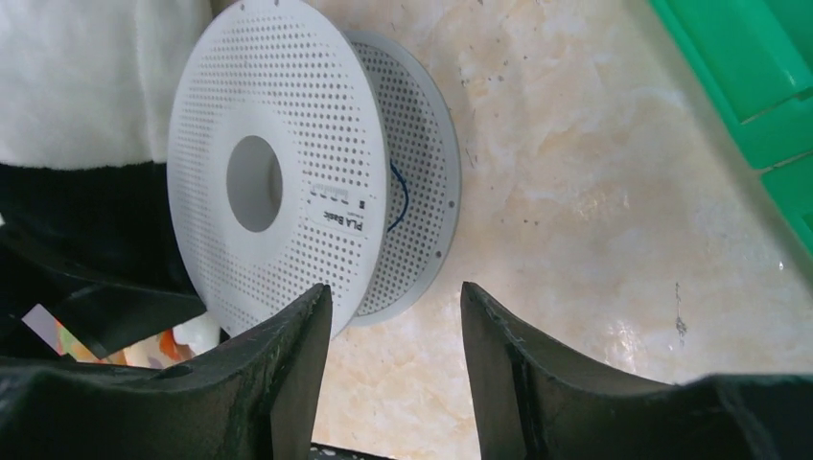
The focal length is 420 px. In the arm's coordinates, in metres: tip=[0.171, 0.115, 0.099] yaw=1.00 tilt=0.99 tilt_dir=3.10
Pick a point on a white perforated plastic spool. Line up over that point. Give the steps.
White perforated plastic spool: at (275, 83)
Going straight down, the gripper lands at: (501, 262)
Offset right in the image ≈ -0.093 m
Offset up in the image ≈ 0.093 m
Image right, in the arm's axes = (cos(yaw), sin(yaw)) = (cos(1.00), sin(1.00)) = (0.540, 0.841)
Image up, in the arm's axes = (-sin(yaw), cos(yaw)) = (-0.841, 0.540)
Move = offset right * image right + offset up * image up = -0.093 * (0.540, 0.841) + 0.093 * (-0.841, 0.540) = (-0.128, -0.028) m
New position = tip + move = (0.171, 0.115) + (-0.128, -0.028) = (0.043, 0.087) m
Distance to move = sqrt((-0.128)^2 + (-0.028)^2) = 0.131 m
Lined up to begin with (within 0.02 m)? 0.131 >= 0.02, so no
